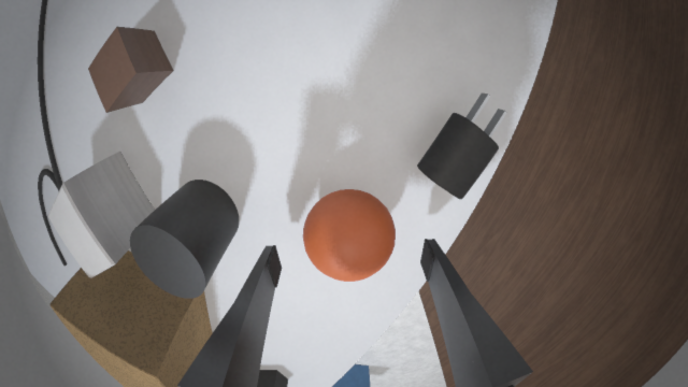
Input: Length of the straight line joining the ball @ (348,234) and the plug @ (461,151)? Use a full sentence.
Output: The estimated distance from the plug @ (461,151) to the ball @ (348,234) is 59 millimeters.
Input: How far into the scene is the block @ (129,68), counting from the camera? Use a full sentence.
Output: Relative to the camera, the block @ (129,68) sits at a depth of 68 millimeters.
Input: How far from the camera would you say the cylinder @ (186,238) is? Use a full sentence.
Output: In this image, the depth of the cylinder @ (186,238) is roughly 86 millimeters.
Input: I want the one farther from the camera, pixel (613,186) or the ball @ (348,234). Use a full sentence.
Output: Given pixel (613,186) and the ball @ (348,234), the farther one from the lens is pixel (613,186).
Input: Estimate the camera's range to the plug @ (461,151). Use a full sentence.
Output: The picture puts the plug @ (461,151) at a depth of 96 millimeters.
